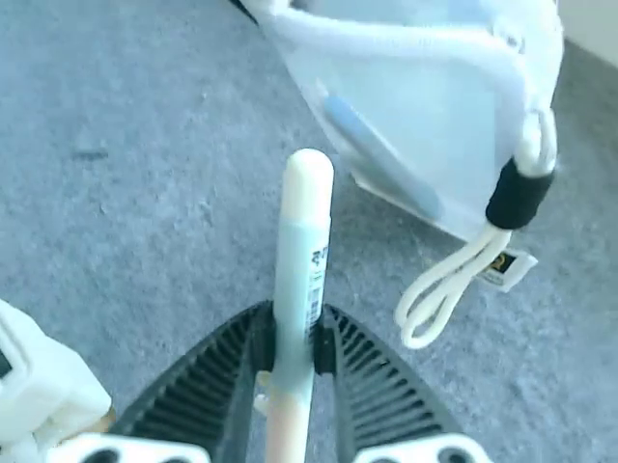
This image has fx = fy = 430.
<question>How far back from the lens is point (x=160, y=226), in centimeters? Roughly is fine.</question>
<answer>32 centimeters</answer>
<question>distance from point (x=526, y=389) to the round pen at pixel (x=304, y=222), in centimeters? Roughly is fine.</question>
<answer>23 centimeters</answer>
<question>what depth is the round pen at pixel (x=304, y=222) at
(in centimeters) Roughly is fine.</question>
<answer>10 centimeters</answer>
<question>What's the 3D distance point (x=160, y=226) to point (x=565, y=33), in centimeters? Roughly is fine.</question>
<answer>42 centimeters</answer>
